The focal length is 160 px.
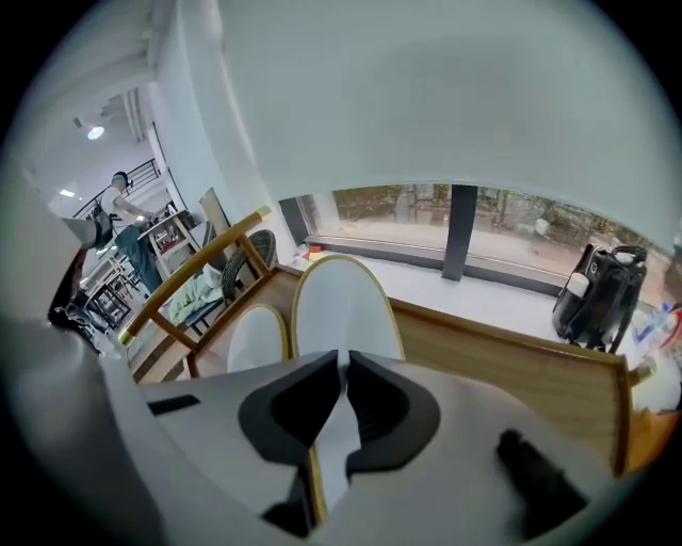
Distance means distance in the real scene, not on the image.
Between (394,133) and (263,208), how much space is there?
38.9 cm

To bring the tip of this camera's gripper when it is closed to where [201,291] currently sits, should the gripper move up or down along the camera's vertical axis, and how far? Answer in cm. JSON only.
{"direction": "down", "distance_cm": 5.7}

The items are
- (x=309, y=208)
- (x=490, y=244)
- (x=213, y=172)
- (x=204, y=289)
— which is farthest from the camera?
(x=309, y=208)

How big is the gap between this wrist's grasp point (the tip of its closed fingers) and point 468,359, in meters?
0.150

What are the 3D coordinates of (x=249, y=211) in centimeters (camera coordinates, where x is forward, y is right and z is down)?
(77.9, -52.0, -33.4)

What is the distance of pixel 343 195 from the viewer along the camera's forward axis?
2.838 feet

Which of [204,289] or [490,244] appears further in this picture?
[204,289]

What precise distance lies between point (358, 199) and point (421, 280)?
1.751ft

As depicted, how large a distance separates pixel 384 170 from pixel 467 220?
0.972 feet

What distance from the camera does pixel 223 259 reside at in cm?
81.2

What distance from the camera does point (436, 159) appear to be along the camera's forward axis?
329mm

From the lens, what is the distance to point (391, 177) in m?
0.429

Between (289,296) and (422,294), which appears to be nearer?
(289,296)

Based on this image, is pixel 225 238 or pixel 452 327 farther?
pixel 225 238

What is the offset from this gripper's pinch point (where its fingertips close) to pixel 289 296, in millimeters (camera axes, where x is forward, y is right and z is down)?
(186, -97, -7)

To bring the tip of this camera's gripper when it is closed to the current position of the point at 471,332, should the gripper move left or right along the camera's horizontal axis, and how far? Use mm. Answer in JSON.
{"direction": "right", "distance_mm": 156}

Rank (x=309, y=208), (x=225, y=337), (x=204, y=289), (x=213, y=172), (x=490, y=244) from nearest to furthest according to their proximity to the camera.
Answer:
(x=225, y=337)
(x=490, y=244)
(x=213, y=172)
(x=204, y=289)
(x=309, y=208)

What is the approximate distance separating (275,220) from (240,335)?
83.8cm

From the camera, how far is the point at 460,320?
16.2cm

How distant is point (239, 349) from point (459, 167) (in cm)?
59.8

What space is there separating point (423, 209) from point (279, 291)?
2.226 feet

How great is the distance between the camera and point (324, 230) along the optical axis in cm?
113.4

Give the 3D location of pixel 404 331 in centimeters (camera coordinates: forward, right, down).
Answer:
(18.6, 7.4, 7.2)

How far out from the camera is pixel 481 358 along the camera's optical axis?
13.1 centimetres

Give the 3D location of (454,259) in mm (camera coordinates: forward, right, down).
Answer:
(513, 395, -47)

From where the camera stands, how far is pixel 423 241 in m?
0.716

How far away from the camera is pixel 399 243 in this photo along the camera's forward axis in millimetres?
770
